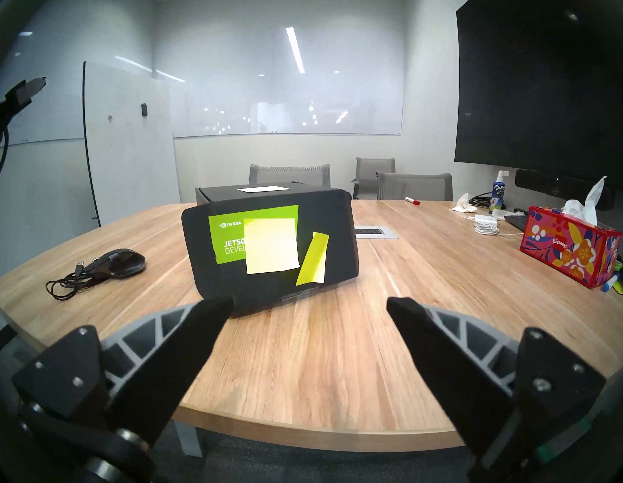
Q: How much further from the lens than the sticky note at (271, 245) is the surface at (149, 109)? Use metres.
A: 1.81
Q: nearer the camera? the green label at (233, 235) or the surface at (444, 147)
A: green label at (233, 235)
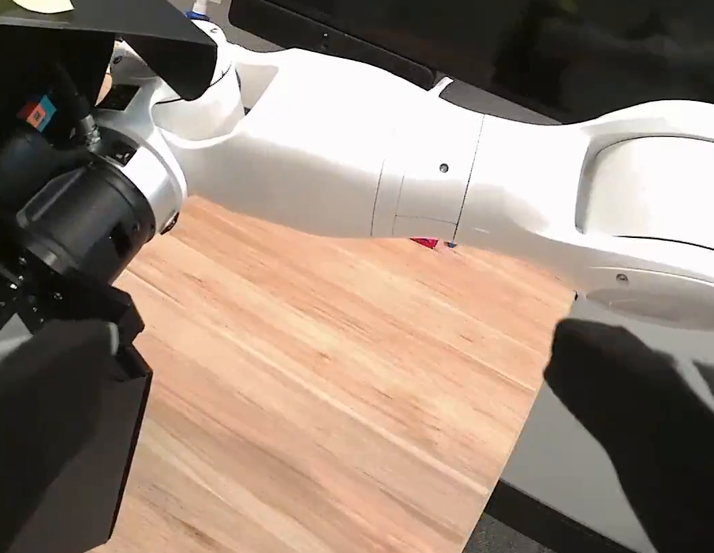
Q: How much further from the lens than the surface at (467, 406) is the surface at (537, 406)? Use metres.
A: 0.77
Q: nearer the camera? the surface at (369, 361) or the surface at (604, 475)
A: surface at (369, 361)
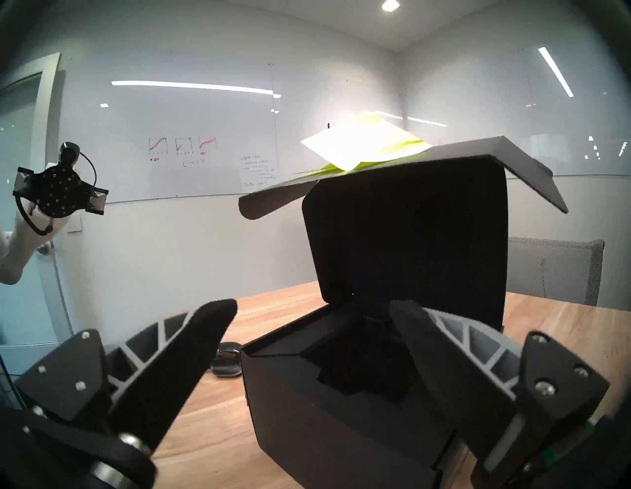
Q: How much further from the lens than the black mouse at (226, 357) is the surface at (114, 235)? Use metres.
A: 1.19
Q: nearer the camera? the surface at (458, 447) or the surface at (403, 19)
A: surface at (458, 447)
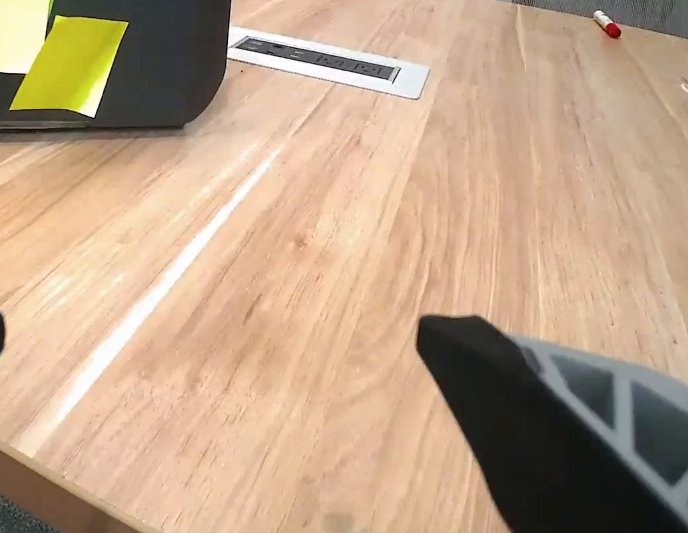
Q: How much further from the lens than the surface at (433, 341) is the surface at (501, 226)? Use metres.
A: 0.35
Q: nearer the camera? the surface at (332, 82) or the surface at (567, 271)
A: surface at (567, 271)
